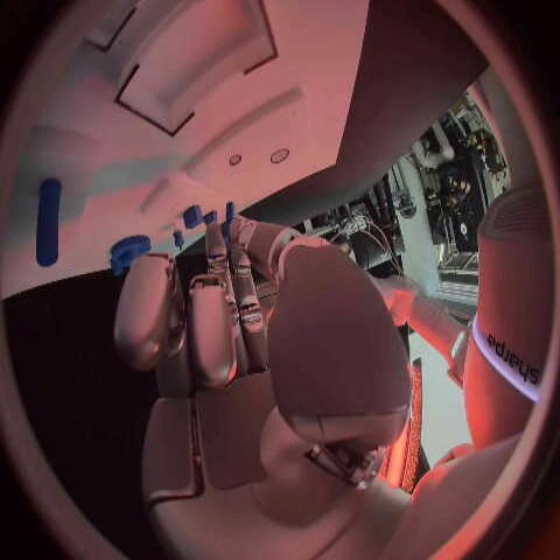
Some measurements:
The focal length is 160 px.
Q: Say the depth of the point at x=326, y=175. (Unit: inches) Number only.
A: 10.6
Q: Say the depth of the point at x=232, y=124. (Unit: inches) Number only.
A: 3.7
Q: Say the depth of the point at x=356, y=163. (Unit: inches) Number only.
A: 10.1
Q: Say the depth of the point at x=159, y=198. (Unit: inches) Number only.
A: 5.0
Q: Say the depth of the point at x=317, y=176. (Unit: inches) Number only.
A: 10.4
Q: Say the depth of the point at x=267, y=114. (Unit: inches) Number only.
A: 3.8
Q: Need depth of the point at x=335, y=109 from the camera. (Unit: inches) Number only.
A: 4.4
